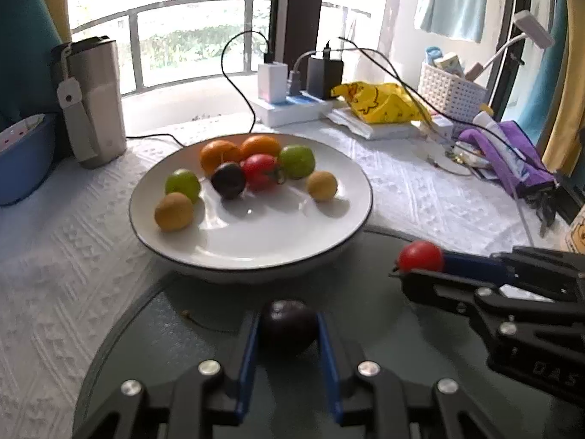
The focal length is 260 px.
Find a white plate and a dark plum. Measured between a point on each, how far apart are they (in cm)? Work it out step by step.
White plate: pixel (279, 252), depth ≈ 16.8 cm
Dark plum: pixel (288, 327), depth ≈ 11.0 cm
Difference in the image plane ≈ 3.3 cm
Depth difference = 16.8 - 11.0 = 5.8 cm
Total distance = √(difference in the image plane² + depth difference²) = √(3.3² + 5.8²) = 6.7 cm
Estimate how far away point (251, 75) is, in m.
1.499
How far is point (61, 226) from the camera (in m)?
0.179
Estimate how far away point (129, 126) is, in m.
1.351
